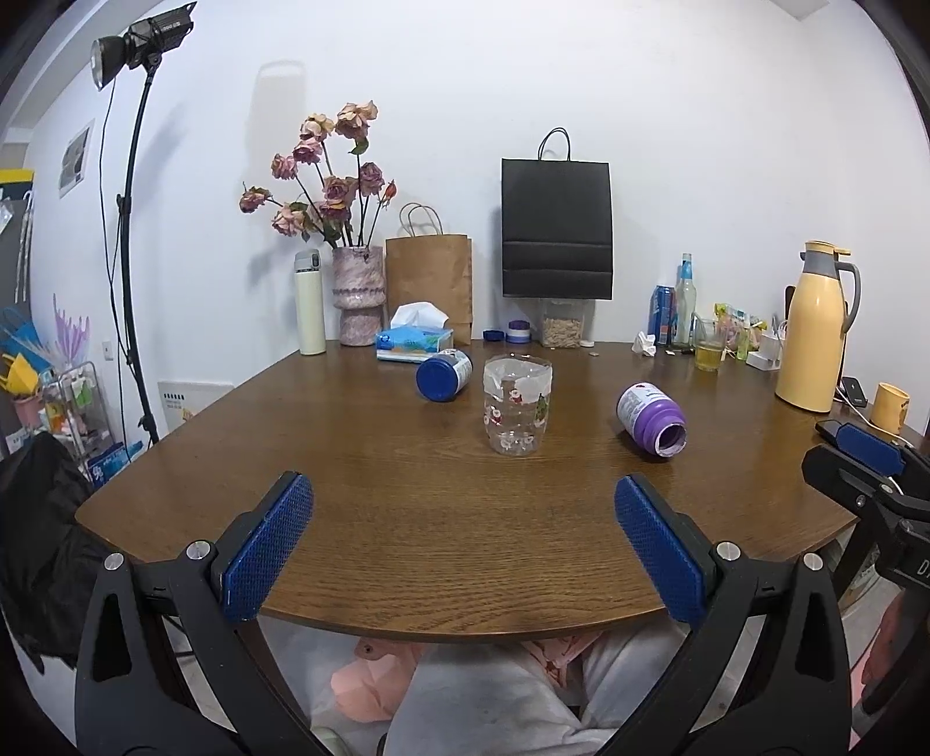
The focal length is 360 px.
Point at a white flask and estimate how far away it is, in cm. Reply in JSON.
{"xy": [310, 303], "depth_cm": 72.1}
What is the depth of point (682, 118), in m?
0.702
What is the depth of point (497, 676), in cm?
26.9
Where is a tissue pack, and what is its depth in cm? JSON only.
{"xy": [414, 338], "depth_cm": 67.6}
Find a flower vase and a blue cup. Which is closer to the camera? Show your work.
Flower vase: pixel (359, 294), depth ≈ 78.0 cm
Blue cup: pixel (443, 375), depth ≈ 48.9 cm
Depths: 48.9 < 78.0
Closer: blue cup
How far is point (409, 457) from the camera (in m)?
0.362
